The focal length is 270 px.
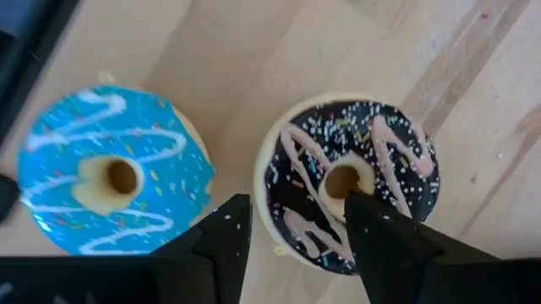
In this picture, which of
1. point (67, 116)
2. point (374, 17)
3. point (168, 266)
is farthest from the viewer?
point (374, 17)

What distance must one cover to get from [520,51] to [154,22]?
184 millimetres

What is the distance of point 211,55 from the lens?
13.7cm

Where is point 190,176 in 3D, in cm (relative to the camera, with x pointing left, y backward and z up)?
(3.4, -11.6, -1.0)

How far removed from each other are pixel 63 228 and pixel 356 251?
0.12 metres

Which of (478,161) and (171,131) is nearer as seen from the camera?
(171,131)

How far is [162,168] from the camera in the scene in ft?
0.37

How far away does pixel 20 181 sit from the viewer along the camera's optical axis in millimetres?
117

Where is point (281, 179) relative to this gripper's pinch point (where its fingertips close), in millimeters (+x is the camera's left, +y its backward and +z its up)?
(6, -6, 7)

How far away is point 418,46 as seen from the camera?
0.14 m

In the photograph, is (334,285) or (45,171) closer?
(45,171)

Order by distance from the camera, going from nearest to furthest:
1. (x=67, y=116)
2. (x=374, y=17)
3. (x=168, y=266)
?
(x=168, y=266)
(x=67, y=116)
(x=374, y=17)

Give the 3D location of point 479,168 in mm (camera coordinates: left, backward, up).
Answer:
(-111, -144, -8)

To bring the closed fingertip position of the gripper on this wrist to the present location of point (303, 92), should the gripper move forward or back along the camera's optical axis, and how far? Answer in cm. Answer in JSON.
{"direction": "forward", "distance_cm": 3.0}

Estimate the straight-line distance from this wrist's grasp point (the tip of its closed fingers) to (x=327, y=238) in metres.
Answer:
0.02

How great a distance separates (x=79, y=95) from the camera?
11.1 cm

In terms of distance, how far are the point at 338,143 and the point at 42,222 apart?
0.432 ft

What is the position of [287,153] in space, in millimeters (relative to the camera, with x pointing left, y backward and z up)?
(-7, -115, 0)

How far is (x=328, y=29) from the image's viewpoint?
135 millimetres

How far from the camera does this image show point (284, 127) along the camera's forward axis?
0.374 ft

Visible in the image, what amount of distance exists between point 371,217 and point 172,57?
11.8cm

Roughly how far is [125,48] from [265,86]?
7.3 centimetres

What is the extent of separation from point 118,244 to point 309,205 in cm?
8.5

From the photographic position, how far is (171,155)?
11.4 centimetres

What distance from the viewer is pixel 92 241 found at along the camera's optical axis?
0.389ft

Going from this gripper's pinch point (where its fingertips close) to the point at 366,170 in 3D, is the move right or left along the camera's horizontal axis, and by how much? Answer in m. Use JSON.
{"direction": "right", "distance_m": 0.030}

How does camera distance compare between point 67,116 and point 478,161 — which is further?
point 478,161
